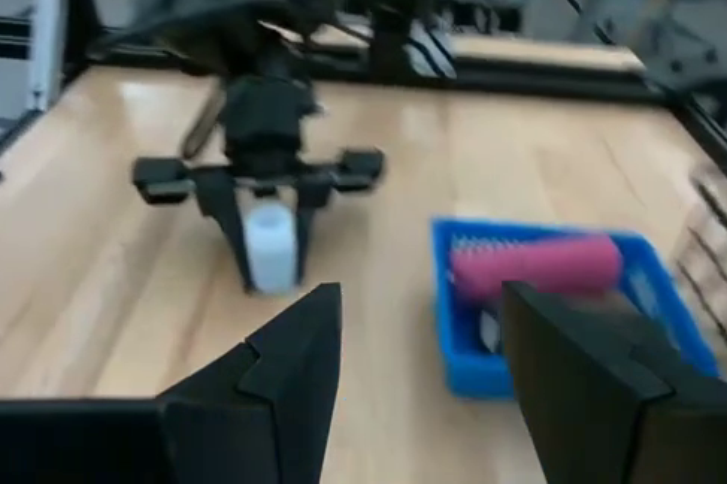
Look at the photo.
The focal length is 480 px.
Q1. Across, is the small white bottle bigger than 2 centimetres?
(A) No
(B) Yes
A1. B

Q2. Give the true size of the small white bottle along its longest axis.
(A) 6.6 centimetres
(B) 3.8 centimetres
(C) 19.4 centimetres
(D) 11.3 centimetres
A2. A

